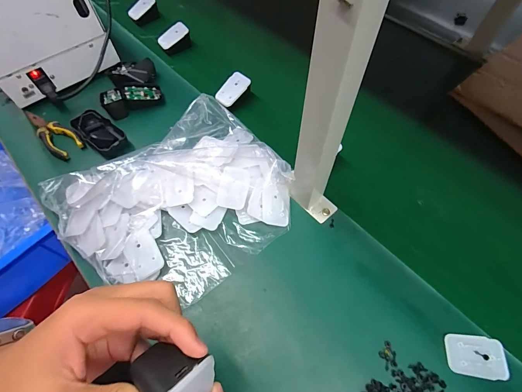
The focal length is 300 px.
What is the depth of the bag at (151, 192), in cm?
45.0
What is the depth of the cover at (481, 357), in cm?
35.7
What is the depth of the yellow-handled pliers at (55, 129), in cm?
54.3
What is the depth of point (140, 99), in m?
0.558
